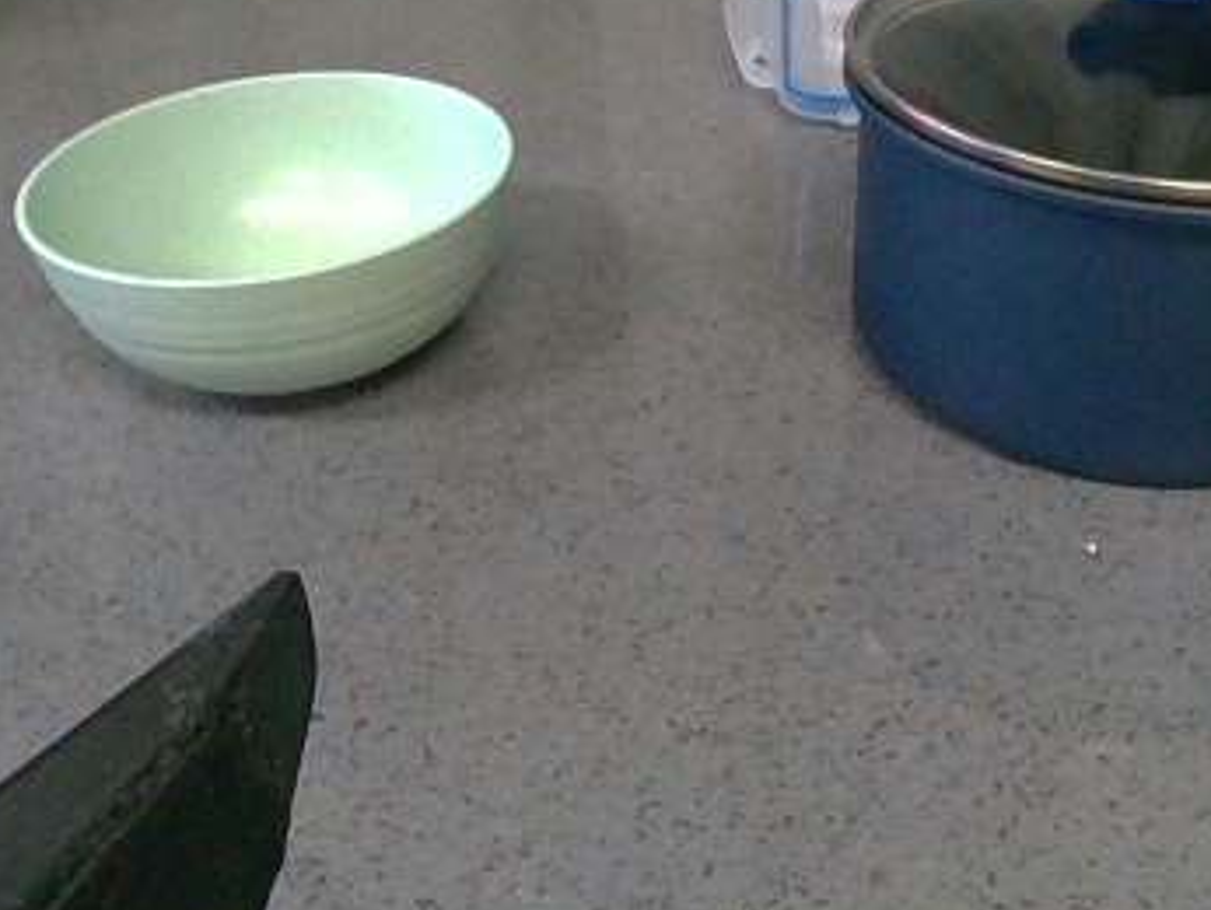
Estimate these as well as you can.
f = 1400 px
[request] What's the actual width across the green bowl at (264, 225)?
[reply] about 11.2 centimeters
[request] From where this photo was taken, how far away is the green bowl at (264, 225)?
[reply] about 43.3 centimeters
